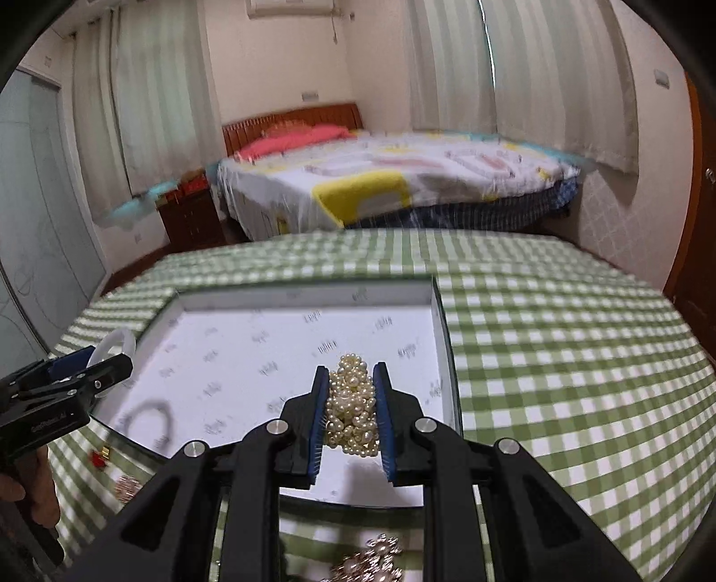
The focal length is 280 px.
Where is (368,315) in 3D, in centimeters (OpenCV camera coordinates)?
(1.9, 0.9, 28.2)

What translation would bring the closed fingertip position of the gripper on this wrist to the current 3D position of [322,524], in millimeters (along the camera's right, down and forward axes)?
(-18, 99, 2)

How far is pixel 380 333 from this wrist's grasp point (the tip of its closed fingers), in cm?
13.4

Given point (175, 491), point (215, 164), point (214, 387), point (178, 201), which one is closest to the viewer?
point (175, 491)

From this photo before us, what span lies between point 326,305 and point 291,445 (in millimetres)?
233

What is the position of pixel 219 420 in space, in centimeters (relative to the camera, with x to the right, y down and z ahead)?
(-11.0, 9.6, 20.0)

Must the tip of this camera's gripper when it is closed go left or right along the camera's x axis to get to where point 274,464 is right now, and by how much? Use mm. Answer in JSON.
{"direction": "left", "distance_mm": 21}

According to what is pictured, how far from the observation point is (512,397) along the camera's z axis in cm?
18.1

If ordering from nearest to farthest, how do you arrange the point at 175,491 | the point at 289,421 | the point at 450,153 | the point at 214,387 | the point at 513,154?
the point at 175,491 → the point at 289,421 → the point at 214,387 → the point at 450,153 → the point at 513,154

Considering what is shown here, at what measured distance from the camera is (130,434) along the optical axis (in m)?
0.184

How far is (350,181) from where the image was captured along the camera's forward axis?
1.728ft

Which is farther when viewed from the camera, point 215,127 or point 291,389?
point 215,127

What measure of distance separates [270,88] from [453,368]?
2814 mm

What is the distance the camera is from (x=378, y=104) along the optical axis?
81.72 inches

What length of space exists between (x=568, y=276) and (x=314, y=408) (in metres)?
0.388

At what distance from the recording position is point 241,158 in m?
1.806

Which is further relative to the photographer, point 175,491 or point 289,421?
point 289,421

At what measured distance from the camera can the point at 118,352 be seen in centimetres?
17.9

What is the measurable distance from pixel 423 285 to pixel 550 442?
0.190m

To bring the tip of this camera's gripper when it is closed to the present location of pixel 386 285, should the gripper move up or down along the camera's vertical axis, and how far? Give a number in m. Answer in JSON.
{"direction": "up", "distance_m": 0.058}

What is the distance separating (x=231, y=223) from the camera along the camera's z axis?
2.229 meters

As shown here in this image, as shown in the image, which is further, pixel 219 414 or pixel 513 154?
pixel 513 154

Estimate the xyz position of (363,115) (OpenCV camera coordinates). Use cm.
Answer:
(14.4, -198.0, 233.0)

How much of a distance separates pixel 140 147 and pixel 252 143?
3.365 feet

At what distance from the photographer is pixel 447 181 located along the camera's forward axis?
2.024 ft

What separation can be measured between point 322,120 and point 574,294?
274.5 centimetres

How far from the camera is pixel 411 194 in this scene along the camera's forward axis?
57.1cm
